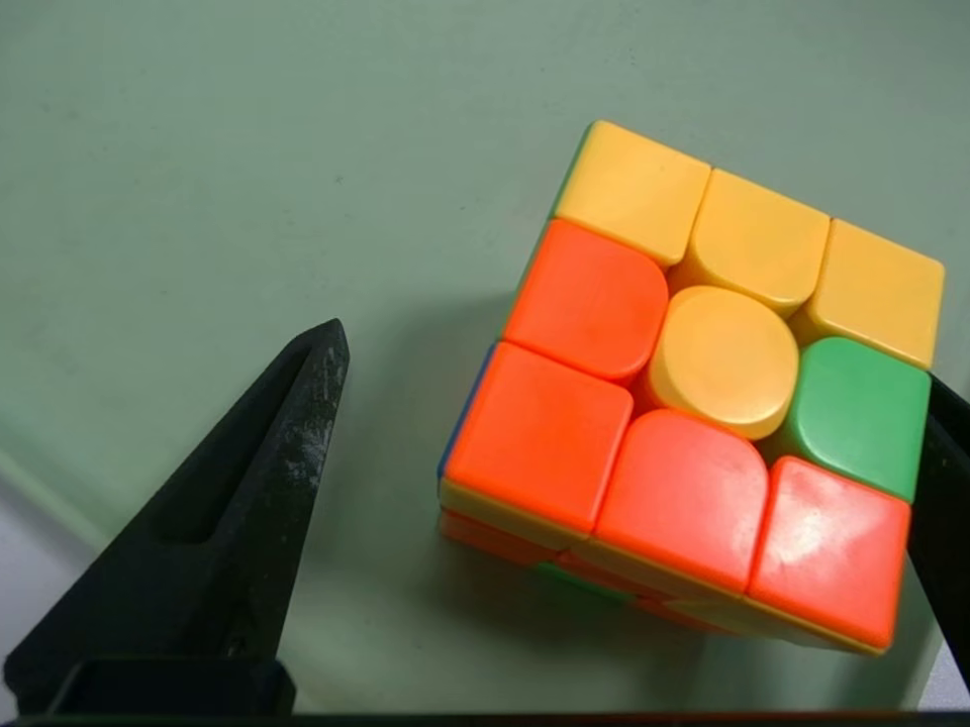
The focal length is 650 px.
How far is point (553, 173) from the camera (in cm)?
15.3
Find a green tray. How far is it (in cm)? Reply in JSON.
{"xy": [203, 175], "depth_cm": 14.0}
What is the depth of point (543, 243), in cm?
8.3
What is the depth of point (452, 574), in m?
0.120
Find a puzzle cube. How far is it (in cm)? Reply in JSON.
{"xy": [680, 462], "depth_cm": 7.6}
